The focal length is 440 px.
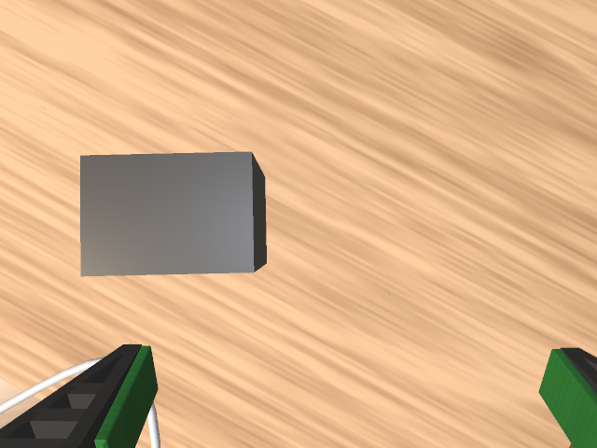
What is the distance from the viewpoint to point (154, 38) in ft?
0.744

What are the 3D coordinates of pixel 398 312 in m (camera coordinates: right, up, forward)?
(0.051, -0.045, 0.221)

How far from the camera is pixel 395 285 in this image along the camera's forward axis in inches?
8.73

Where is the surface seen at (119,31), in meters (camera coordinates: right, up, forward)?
(-0.093, 0.100, 0.227)

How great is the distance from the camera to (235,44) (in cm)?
22.7

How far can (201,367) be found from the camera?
0.723ft

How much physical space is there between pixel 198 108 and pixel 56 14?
0.089 metres

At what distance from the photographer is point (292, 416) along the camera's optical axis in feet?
0.720

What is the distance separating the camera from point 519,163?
0.224 meters

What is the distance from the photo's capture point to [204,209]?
0.159 metres

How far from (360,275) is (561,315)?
103 millimetres

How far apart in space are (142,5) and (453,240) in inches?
7.93

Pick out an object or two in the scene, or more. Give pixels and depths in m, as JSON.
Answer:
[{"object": "block", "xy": [172, 214], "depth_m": 0.159}]

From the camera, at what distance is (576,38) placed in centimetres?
22.7

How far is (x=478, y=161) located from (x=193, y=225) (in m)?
0.149
